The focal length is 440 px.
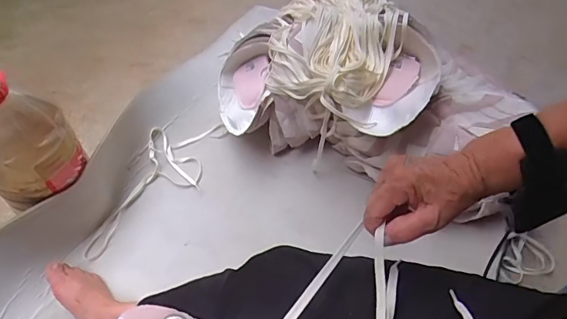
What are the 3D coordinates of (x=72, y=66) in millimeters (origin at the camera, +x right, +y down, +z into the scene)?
(-505, -223, 1060)

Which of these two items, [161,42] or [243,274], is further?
[161,42]

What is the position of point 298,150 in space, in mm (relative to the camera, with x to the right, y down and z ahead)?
(31, -18, 912)

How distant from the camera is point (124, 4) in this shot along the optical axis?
4.164 ft

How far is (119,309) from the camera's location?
66.0cm

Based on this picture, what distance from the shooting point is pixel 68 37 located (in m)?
1.189

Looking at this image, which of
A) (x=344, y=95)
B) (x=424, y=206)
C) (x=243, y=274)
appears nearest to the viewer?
(x=424, y=206)

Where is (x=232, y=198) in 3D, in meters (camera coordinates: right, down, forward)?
(-0.099, 0.075, 0.855)

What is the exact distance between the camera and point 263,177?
34.63 inches

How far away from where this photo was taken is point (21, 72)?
1.066 metres

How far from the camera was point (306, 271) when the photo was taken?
0.431m

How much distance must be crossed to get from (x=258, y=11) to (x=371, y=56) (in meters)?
0.509

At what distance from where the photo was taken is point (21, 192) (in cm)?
69.1

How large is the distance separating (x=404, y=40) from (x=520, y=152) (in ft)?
1.596

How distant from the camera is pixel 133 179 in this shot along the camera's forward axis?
884 millimetres

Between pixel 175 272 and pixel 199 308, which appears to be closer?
pixel 199 308

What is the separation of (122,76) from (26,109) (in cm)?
43.6

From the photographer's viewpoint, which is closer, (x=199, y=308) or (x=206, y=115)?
(x=199, y=308)

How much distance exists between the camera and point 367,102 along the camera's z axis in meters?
0.767

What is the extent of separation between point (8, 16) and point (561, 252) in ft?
4.779

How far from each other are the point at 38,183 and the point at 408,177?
1.856 feet

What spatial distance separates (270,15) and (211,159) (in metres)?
0.464

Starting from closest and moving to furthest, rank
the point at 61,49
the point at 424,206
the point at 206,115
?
the point at 424,206, the point at 206,115, the point at 61,49
